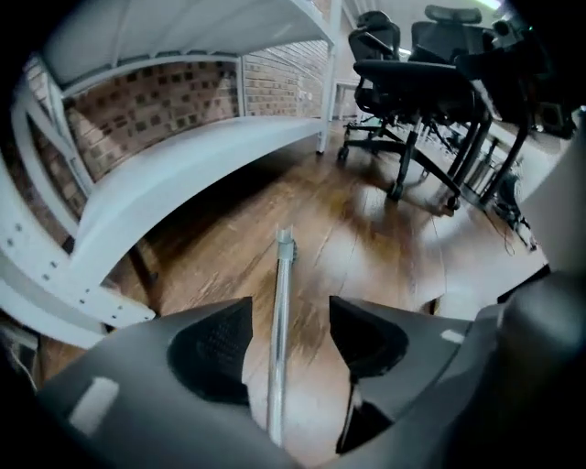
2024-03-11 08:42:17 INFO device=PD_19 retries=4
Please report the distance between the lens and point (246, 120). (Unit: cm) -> 51.9
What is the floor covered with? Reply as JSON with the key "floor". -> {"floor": "wooden planks"}
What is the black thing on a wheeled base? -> An office chair
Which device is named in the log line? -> The device is PD_19.
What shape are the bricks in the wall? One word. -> Rectangular
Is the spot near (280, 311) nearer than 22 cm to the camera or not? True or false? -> true
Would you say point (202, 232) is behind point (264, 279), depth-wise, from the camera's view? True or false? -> true
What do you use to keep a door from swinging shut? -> A doorstop
